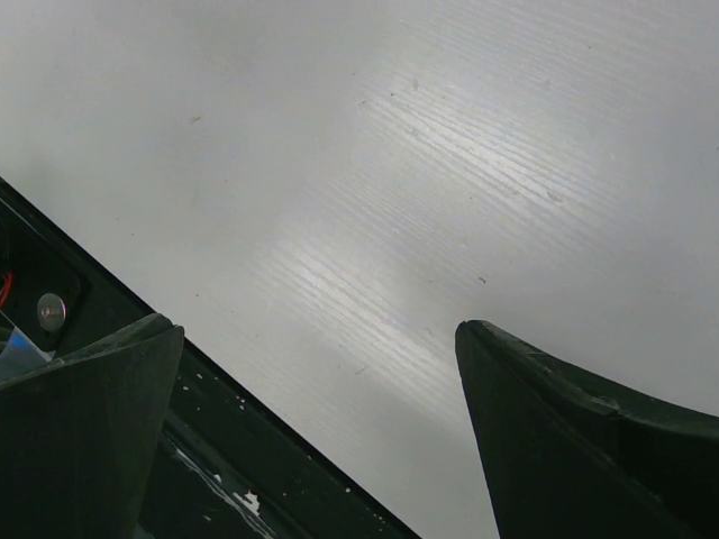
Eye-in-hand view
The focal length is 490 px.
Q1. What's the distance from my viewpoint to point 697,160?
A. 24.2 cm
B. 48.2 cm
A1. A.

Q2. distance from camera to point 612,218?
A. 25.3 cm
B. 50.2 cm
A2. A.

Q3. Compare the depth of point 457,495 and point 64,292; which is closer to the camera?
A. point 64,292
B. point 457,495
A3. B.

Q4. How far is point 355,126 from me, looking through this camera?
A. 29.0 cm
B. 42.4 cm
A4. A.

Q5. Estimate the distance between the camera and point 192,298.
A. 32.7 cm
B. 127.7 cm
C. 252.3 cm
D. 64.6 cm
A5. A.

Q6. Find the depth of point 223,436.
A. 20.0 cm
B. 32.2 cm
A6. B.

